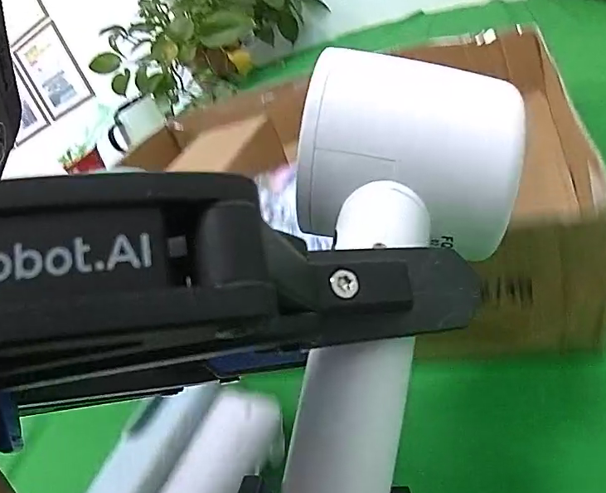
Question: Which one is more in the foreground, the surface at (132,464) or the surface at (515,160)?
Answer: Looks like the surface at (515,160).

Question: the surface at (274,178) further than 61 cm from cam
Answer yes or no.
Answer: no

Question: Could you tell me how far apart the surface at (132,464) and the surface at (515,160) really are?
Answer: Straight line: 21.4 cm.

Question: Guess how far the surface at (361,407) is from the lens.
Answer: It's roughly 10.6 cm from the lens.

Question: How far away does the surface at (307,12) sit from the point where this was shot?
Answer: It's about 123.7 cm away.

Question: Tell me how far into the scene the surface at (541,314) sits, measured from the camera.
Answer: Its depth is about 20.3 cm.

